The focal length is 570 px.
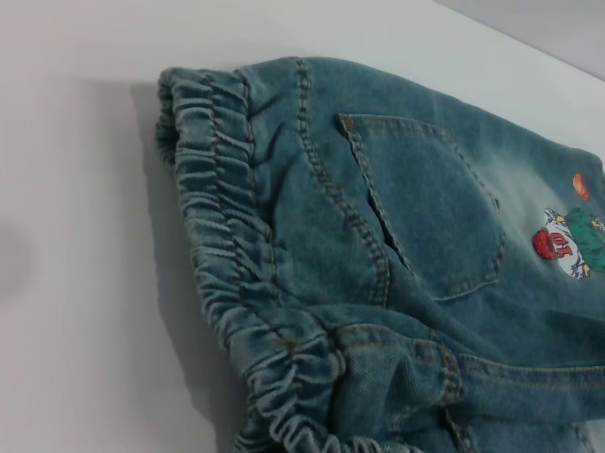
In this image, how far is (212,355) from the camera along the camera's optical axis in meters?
0.229

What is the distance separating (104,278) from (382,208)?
0.169 meters

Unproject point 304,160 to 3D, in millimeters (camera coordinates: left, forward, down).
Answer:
(-5, 298, -36)

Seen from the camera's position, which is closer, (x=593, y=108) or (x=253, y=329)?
(x=253, y=329)

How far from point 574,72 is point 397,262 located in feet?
1.806

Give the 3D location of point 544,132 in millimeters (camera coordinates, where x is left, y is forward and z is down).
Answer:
(-239, 560, -94)

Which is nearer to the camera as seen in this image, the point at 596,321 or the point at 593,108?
the point at 596,321

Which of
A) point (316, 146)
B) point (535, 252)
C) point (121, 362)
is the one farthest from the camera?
point (535, 252)

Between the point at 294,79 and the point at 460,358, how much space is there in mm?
163

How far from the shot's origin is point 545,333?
362 millimetres

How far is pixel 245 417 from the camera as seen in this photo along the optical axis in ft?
0.742

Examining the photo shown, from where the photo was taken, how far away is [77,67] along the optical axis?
0.812 feet

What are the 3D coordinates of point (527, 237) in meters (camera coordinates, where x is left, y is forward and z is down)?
(-0.175, 0.438, 0.006)

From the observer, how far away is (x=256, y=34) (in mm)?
336

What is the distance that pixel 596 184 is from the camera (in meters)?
0.582

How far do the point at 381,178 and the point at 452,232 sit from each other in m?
0.060

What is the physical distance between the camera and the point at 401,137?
372 mm

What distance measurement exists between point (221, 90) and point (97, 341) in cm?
12.1

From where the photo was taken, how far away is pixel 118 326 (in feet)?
0.689

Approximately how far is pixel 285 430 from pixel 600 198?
49.0 centimetres

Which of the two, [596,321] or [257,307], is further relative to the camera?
[596,321]

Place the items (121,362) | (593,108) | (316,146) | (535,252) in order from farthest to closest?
(593,108) > (535,252) > (316,146) > (121,362)

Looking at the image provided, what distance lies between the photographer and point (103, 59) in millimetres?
258
